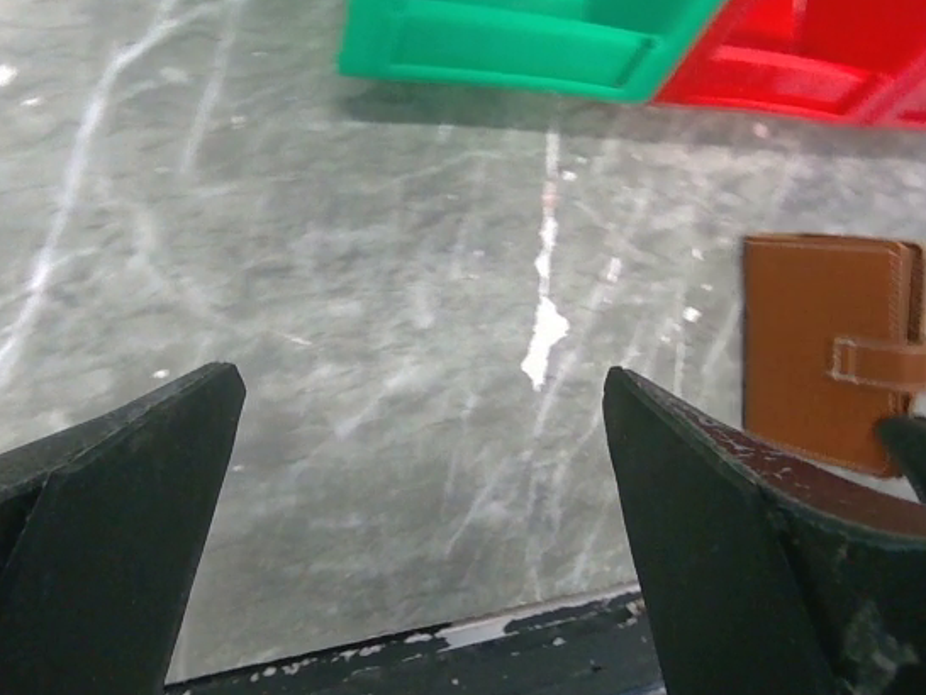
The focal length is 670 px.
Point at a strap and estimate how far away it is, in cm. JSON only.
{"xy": [891, 365], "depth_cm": 26.9}
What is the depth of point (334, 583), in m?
0.263
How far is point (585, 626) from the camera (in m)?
0.320
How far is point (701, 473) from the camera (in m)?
0.093
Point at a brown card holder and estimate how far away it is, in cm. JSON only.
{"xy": [842, 356], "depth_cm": 28.5}
